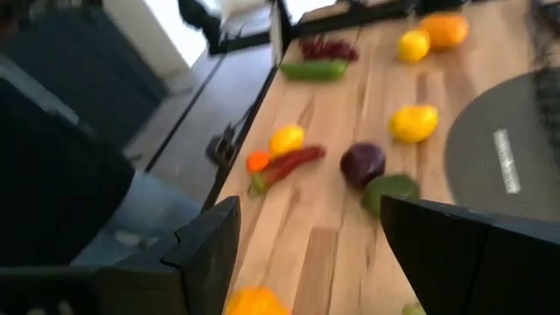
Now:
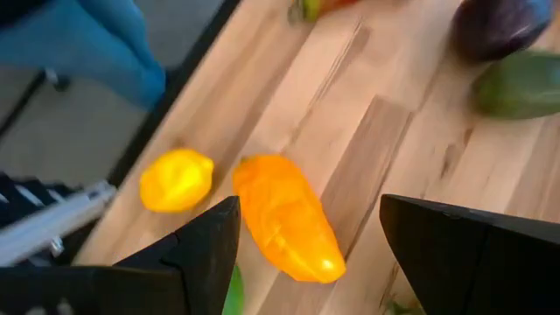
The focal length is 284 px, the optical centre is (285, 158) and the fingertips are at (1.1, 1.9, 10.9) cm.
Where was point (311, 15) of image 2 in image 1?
[262, 190]
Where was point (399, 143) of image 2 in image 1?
[335, 254]
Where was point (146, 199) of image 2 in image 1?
out of view
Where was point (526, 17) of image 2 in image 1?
[369, 161]
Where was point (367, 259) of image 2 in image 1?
out of view
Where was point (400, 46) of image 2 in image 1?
[319, 193]
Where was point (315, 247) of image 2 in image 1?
out of view
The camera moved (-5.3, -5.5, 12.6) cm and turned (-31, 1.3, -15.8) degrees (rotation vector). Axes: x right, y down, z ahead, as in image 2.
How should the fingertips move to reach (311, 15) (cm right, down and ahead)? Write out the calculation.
In image 1: (262, 190)
Lens distortion: small
With the camera's turn undone = (262, 190) rotated by (31, -1.3, 15.8) degrees = (267, 20)
Disparity in x = 267 - 311 = -44 px
Pixels from centre = 267 - 285 = -18 px
Depth = (focal length * move right - pixels from centre * move ahead) / disparity = (284 * (-5.3) - (-18) * 12.6) / (-44) = (-1505.2 - (-226.8)) / (-44) = -1278.4 / (-44) = 29.1 cm
Right of the camera ~ 2.6 cm
Down from the camera ~ -14.8 cm
Offset = (right, down, depth) - fingertips = (2.6, -14.8, 29.1) - (1.1, 1.9, 10.9) = (1.5, -16.7, 18.2) cm
Between the fingers? no
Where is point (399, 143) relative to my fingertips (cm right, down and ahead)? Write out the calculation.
In image 1: (335, 254)
Lens distortion: small
With the camera's turn undone = (335, 254) rotated by (31, -1.3, 15.8) degrees = (321, 107)
Disparity in x = 321 - 399 = -78 px
Pixels from centre = 321 - 285 = 36 px
Depth = (focal length * move right - pixels from centre * move ahead) / disparity = (284 * (-5.3) - 36 * 12.6) / (-78) = (-1505.2 - 453.6) / (-78) = -1958.8 / (-78) = 25.1 cm
Right of the camera = (x - centre x) * depth / focal length = (399 - 285) * 25.1 / 284 = 10.1 cm
Down from the camera = (y - centre y) * depth / focal length = (143 - 158) * 25.1 / 284 = -1.3 cm
Offset = (right, down, depth) - fingertips = (10.1, -1.3, 25.1) - (1.1, 1.9, 10.9) = (9.0, -3.2, 14.2) cm
Between the fingers? no
